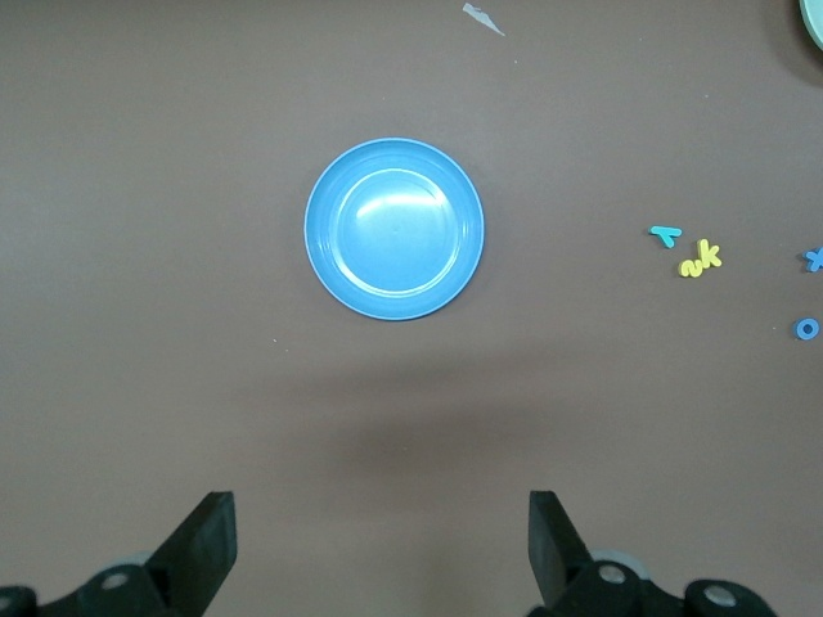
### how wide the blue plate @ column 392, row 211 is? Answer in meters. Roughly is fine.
I'd estimate 0.20 m.

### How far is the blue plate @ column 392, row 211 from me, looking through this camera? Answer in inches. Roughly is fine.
Its depth is about 22 in.

